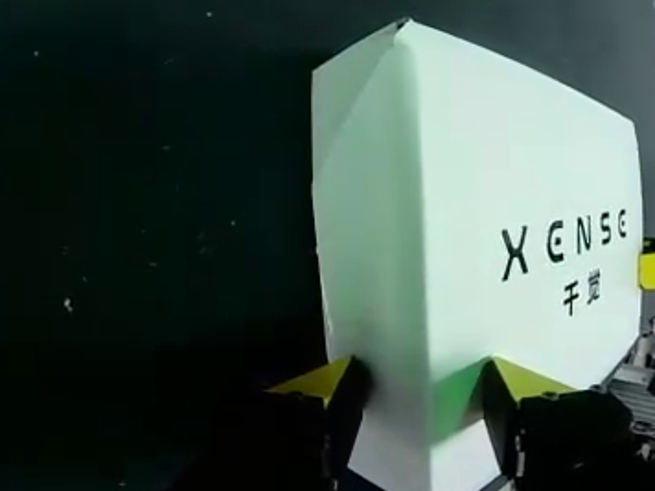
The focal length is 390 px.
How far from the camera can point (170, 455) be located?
3.86 inches

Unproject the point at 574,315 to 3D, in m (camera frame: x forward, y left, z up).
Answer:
(0.137, -0.101, -0.032)

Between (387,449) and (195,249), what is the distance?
0.262ft

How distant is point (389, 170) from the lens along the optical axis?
0.091 meters

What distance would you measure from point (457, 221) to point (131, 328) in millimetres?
90

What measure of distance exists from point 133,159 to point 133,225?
1.7 cm

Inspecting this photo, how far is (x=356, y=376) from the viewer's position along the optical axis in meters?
0.104

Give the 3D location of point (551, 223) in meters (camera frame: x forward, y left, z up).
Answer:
(0.120, -0.078, 0.007)

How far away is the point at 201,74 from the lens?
0.097 meters

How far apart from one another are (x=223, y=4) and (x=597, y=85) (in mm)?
275

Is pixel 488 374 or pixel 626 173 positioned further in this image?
pixel 626 173

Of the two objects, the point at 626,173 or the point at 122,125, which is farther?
the point at 626,173

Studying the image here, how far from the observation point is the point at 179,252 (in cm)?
9.9

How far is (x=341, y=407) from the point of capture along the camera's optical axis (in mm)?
91

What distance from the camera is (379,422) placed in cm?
10.7

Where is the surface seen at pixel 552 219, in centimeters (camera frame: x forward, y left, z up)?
(12.0, -7.9, 0.9)

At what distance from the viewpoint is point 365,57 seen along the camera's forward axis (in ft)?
0.296

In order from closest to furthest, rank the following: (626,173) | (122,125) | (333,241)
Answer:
(122,125) → (333,241) → (626,173)

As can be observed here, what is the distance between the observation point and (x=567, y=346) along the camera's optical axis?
0.448ft

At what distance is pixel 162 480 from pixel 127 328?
0.049m

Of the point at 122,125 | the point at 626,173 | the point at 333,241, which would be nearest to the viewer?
the point at 122,125

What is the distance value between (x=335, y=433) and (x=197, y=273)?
5.4 cm
